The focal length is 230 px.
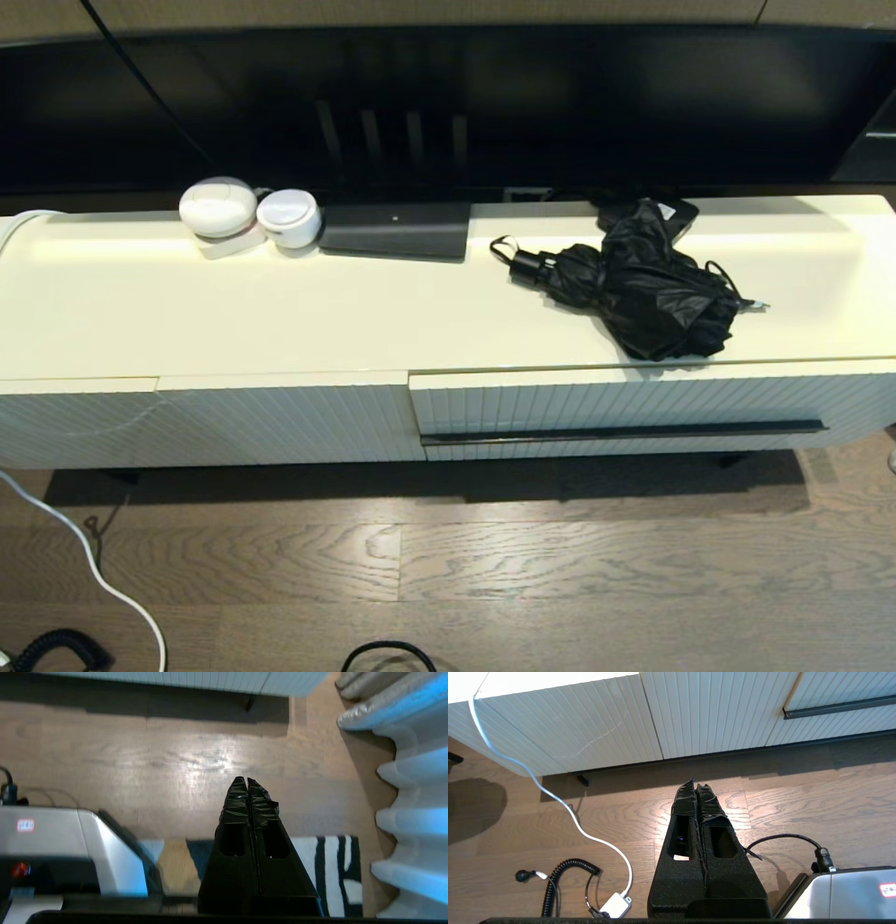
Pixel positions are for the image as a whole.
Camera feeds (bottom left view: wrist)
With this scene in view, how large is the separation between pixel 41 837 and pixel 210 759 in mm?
482

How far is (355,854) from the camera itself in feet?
2.538

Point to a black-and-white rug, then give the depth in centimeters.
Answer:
(336,872), 76.2 centimeters

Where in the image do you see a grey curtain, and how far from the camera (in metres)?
(413, 777), 0.715 metres

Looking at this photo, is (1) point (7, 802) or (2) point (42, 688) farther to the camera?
(2) point (42, 688)

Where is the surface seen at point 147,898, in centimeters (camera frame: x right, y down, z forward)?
(-16.8, 21.5, 48.2)

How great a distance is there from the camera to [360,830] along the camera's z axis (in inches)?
31.48

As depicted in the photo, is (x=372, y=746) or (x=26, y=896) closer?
(x=26, y=896)

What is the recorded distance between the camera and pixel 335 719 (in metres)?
0.808

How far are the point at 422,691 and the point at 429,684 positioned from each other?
0.085 ft

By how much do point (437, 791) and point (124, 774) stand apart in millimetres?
946

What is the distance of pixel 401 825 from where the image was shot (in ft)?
2.339

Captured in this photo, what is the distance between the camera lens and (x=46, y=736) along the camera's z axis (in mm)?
681

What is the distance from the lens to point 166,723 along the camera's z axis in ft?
2.386

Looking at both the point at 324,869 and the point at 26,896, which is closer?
the point at 26,896

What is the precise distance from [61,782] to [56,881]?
1.162 ft

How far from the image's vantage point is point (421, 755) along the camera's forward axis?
655 millimetres

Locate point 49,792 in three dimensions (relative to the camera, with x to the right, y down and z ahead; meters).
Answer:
(-0.534, -0.020, 0.672)

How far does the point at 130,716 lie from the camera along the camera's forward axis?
2.345 feet
